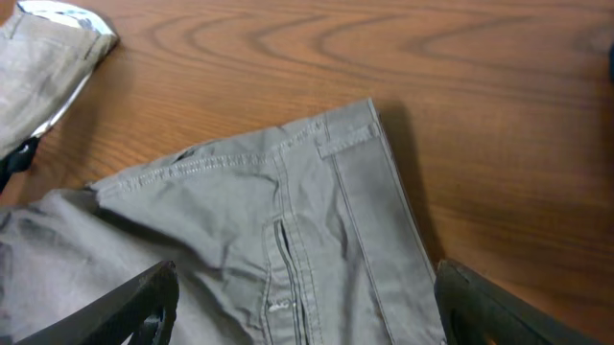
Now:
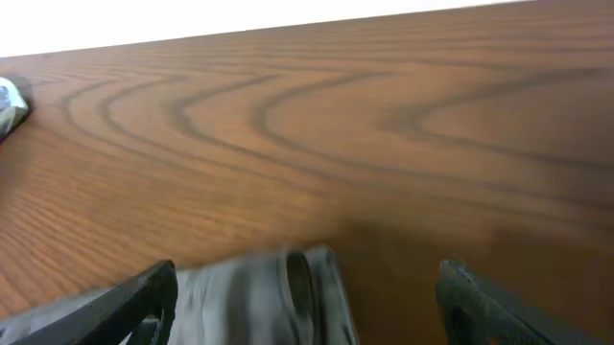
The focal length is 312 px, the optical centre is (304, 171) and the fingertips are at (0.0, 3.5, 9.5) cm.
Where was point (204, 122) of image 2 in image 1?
[277, 46]
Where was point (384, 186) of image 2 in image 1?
[401, 82]
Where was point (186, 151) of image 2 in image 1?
[266, 65]
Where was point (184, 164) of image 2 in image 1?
[266, 73]
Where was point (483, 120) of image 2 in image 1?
[464, 45]
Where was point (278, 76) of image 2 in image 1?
[329, 15]
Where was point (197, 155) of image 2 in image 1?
[275, 67]
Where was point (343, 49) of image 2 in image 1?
out of view
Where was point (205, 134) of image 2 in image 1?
[279, 54]
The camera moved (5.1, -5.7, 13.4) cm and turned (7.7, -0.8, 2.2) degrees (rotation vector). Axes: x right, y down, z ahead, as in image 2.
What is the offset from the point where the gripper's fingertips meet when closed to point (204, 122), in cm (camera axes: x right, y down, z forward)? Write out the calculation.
Match in image 1: (277, 46)
Lens distortion: small
Without the rotation = (277, 46) rotated by (-7.7, 0.8, -2.2) degrees = (279, 94)
Shift in x = 279 - 204 = 75 px
Pixels from centre = 279 - 304 = -25 px
Depth = (focal length * move right - pixels from centre * move ahead) / shift = (312 * 5.1 - (-25) * 13.4) / 75 = (1591.2 - (-335)) / 75 = 1926.2 / 75 = 25.7 cm
Right of the camera = (x - centre x) * depth / focal length = (204 - 304) * 25.7 / 312 = -8.2 cm
Down from the camera = (y - centre y) * depth / focal length = (122 - 171) * 25.7 / 312 = -4.0 cm
Offset = (right, down, depth) - fingertips = (-8.2, -4.0, 25.7) - (0.0, 3.5, 9.5) = (-8.2, -7.5, 16.2) cm
Is that point where the fingertips would close? no
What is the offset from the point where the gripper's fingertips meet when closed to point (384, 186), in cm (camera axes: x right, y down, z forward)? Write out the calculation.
Match in image 1: (401, 82)
Lens distortion: small
Without the rotation = (401, 82) rotated by (-7.7, 0.8, -2.2) degrees = (400, 122)
Shift in y = 122 - 186 = -64 px
Pixels from centre = 122 - 171 = -49 px
Depth = (focal length * move down - pixels from centre * move ahead) / shift = (312 * (-5.7) - (-49) * 13.4) / (-64) = (-1778.4 - (-656.6)) / (-64) = -1121.8 / (-64) = 17.5 cm
Right of the camera = (x - centre x) * depth / focal length = (384 - 304) * 17.5 / 312 = 4.5 cm
Down from the camera = (y - centre y) * depth / focal length = (186 - 171) * 17.5 / 312 = 0.8 cm
Offset = (right, down, depth) - fingertips = (4.5, 0.8, 17.5) - (0.0, 3.5, 9.5) = (4.5, -2.7, 8.0) cm
Is that point where the fingertips would close? no
